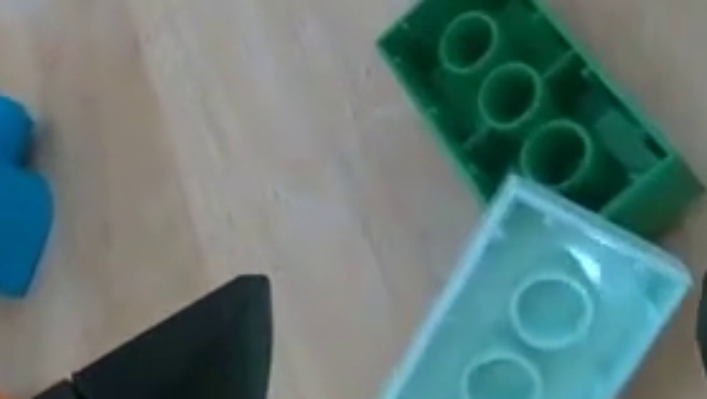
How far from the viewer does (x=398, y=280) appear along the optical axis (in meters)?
0.180

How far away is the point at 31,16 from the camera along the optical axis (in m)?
0.310

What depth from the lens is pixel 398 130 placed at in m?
0.192

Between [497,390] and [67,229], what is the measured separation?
0.541 ft

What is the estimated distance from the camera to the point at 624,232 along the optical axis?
0.417ft

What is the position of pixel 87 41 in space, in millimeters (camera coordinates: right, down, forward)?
(-89, -54, 281)

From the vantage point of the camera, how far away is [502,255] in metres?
0.130

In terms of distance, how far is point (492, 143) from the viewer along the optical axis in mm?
154

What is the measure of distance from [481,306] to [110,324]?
0.438 ft

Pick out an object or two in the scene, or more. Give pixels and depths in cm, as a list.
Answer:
- dark green brick (537, 125): 14.6 cm
- pale teal brick (512, 377): 13.5 cm

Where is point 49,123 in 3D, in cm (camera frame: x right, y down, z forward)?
(-10.1, -2.6, 28.0)

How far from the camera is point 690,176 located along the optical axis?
14.0 centimetres

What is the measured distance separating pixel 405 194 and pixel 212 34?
0.092 m

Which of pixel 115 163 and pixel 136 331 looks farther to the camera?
pixel 115 163

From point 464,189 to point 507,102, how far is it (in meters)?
0.027

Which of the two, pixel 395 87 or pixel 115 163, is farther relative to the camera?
pixel 115 163

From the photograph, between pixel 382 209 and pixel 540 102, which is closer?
pixel 540 102

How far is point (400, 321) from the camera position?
0.580 ft
